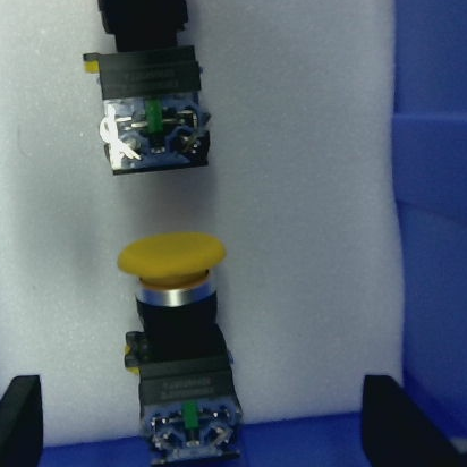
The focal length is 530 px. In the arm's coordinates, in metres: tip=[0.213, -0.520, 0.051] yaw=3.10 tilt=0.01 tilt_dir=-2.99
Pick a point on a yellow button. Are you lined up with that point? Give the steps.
Yellow button: pixel (176, 342)
Spot straight below the gripper: (202, 356)
Gap right in the picture: about -0.009 m
Gap up in the picture: about 0.004 m
Picture right, in the arm's axes = (cos(yaw), sin(yaw)) = (cos(3.10), sin(3.10)) = (-0.999, 0.042)
Picture up, in the arm's axes = (-sin(yaw), cos(yaw)) = (-0.042, -0.999)
Move = gap right * picture right + gap up * picture up = -0.009 * (-0.999, 0.042) + 0.004 * (-0.042, -0.999) = (0.009, -0.004) m
Goal = tip + move = (0.213, -0.520) + (0.009, -0.004) = (0.222, -0.524) m
Distance to move = sqrt(0.009^2 + (-0.004)^2) = 0.010 m
Lined up (within 0.02 m)? 0.010 < 0.02, so yes
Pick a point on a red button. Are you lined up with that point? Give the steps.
Red button: pixel (141, 49)
Spot straight below the gripper: (202, 356)
Gap right in the picture: about -0.018 m
Gap up in the picture: about 0.103 m
Picture right, in the arm's axes = (cos(yaw), sin(yaw)) = (cos(3.10), sin(3.10)) = (-0.999, 0.042)
Picture up, in the arm's axes = (-sin(yaw), cos(yaw)) = (-0.042, -0.999)
Move = gap right * picture right + gap up * picture up = -0.018 * (-0.999, 0.042) + 0.103 * (-0.042, -0.999) = (0.014, -0.104) m
Goal = tip + move = (0.213, -0.520) + (0.014, -0.104) = (0.227, -0.624) m
Distance to move = sqrt(0.014^2 + (-0.104)^2) = 0.105 m
Lined up (within 0.02 m)? 0.105 >= 0.02, so no
